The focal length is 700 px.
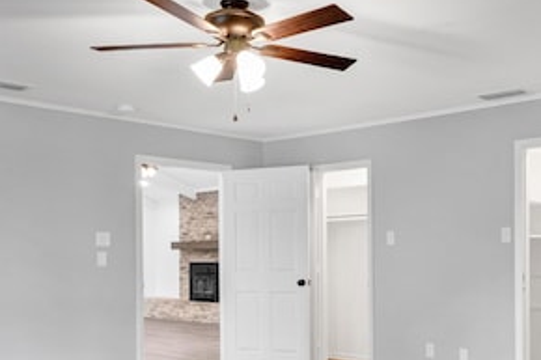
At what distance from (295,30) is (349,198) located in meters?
4.91

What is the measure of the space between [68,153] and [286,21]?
346 centimetres

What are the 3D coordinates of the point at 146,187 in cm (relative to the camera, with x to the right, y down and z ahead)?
(-234, 18, 1402)

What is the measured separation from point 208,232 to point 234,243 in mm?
6081

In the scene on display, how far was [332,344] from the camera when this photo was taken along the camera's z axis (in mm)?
7835

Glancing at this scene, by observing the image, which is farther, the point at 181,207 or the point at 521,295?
the point at 181,207

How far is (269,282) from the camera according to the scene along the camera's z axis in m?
6.88

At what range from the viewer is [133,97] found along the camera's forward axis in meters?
5.70

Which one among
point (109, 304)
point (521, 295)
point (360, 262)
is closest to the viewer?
point (521, 295)

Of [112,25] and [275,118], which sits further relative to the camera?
[275,118]

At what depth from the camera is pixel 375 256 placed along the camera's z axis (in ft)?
20.7

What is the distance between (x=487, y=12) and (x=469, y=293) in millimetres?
2764

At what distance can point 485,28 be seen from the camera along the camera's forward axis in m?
3.78

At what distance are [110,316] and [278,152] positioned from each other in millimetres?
2397

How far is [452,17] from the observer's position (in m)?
3.63

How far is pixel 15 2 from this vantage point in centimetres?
368

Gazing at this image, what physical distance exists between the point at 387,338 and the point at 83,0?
3903 mm

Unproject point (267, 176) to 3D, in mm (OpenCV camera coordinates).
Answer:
(-12, -27, 7022)

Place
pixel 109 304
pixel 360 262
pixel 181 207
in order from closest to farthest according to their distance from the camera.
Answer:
pixel 109 304
pixel 360 262
pixel 181 207

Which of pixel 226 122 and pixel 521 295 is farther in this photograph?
pixel 226 122

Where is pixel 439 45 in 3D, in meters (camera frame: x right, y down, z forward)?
(0.99, -0.78, 4.10)

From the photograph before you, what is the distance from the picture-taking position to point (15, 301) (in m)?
5.71

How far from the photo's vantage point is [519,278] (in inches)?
207
